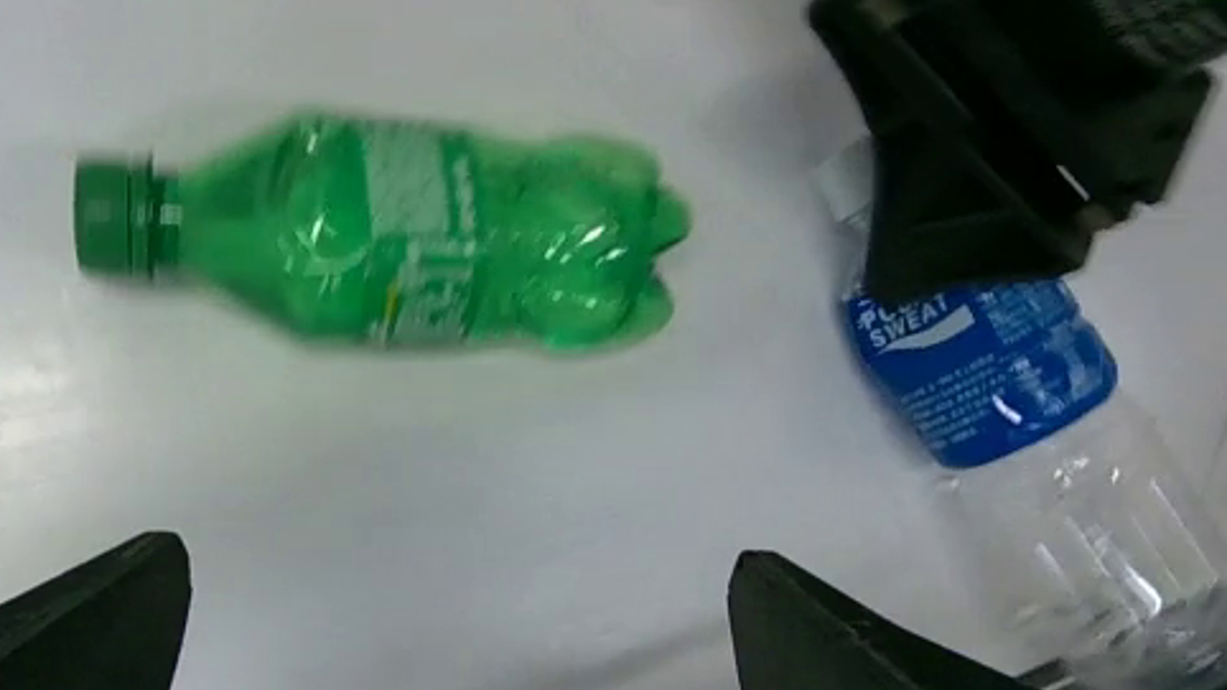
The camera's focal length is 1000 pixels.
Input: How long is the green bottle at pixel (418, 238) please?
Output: 156 mm
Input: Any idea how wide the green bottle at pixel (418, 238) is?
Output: 61 mm
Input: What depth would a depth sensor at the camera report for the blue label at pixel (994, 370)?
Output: 314 mm
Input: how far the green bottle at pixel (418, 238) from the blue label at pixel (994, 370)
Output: 189 mm
